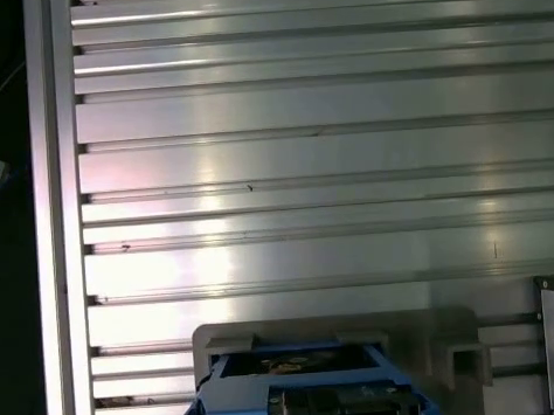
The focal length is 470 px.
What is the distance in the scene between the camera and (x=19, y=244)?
117.2 centimetres

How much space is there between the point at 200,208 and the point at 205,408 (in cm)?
18.4

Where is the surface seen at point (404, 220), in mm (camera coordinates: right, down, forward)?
(100, 10, 361)

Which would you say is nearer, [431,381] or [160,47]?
[431,381]

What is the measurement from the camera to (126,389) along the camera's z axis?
0.35 meters

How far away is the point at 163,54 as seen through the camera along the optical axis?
1.228 feet

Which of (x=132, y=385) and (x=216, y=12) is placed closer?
(x=132, y=385)

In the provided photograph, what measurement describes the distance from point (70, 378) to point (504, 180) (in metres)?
0.37

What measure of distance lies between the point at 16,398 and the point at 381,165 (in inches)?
46.95

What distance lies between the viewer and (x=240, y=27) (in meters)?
0.38

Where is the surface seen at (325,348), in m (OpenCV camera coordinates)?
(0.034, 0.099, 0.318)

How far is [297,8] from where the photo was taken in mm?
376

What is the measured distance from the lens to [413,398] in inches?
8.13

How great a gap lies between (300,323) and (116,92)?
0.23 m

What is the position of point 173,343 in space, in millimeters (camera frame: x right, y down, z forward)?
(-80, 105, 354)

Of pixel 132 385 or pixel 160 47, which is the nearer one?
pixel 132 385

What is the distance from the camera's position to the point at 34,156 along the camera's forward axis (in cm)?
36.5

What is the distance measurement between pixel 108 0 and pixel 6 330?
1064mm

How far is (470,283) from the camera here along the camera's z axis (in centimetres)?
35.6

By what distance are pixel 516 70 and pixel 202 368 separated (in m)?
0.34

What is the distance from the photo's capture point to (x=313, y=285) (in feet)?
1.17
